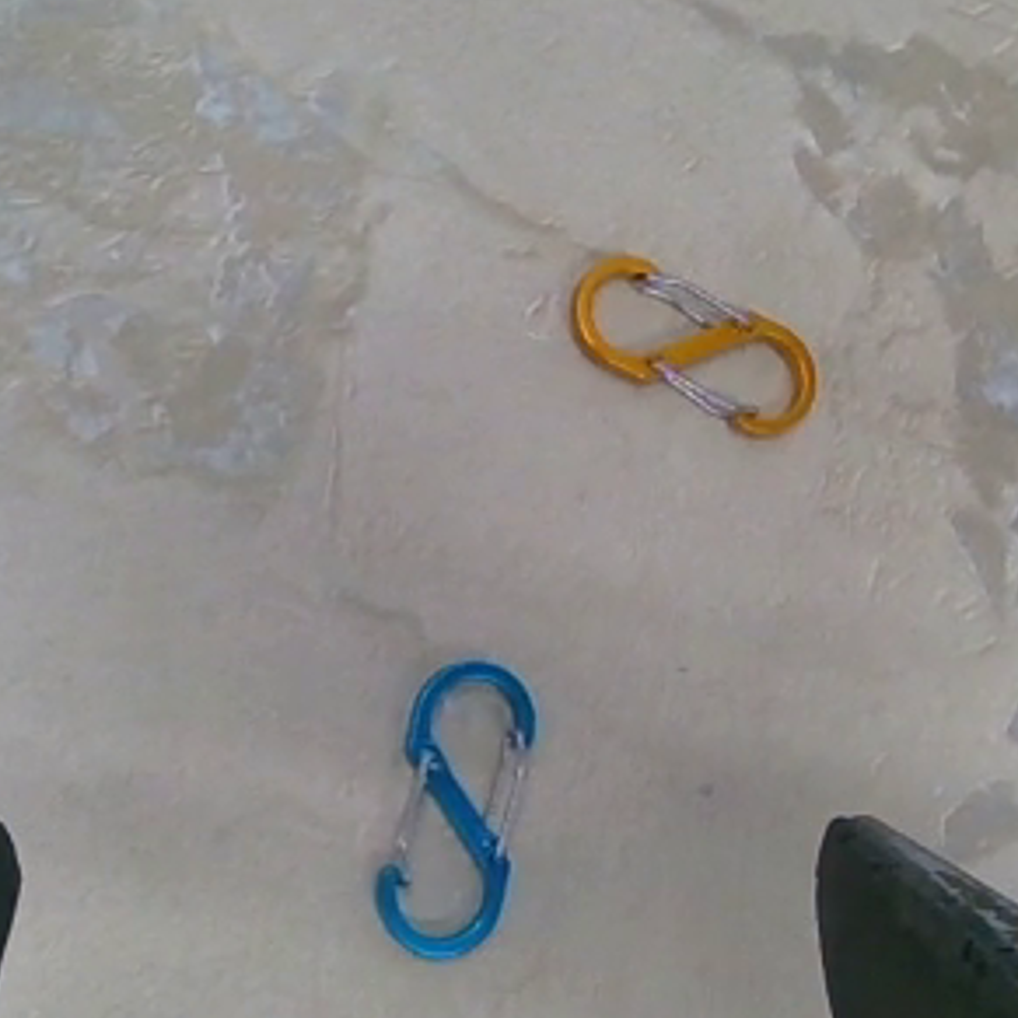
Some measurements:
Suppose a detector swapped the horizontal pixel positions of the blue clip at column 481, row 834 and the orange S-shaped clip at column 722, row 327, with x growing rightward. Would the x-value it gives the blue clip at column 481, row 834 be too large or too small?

Too large.

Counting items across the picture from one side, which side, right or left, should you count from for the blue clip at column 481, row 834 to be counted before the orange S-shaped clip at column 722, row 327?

Left.

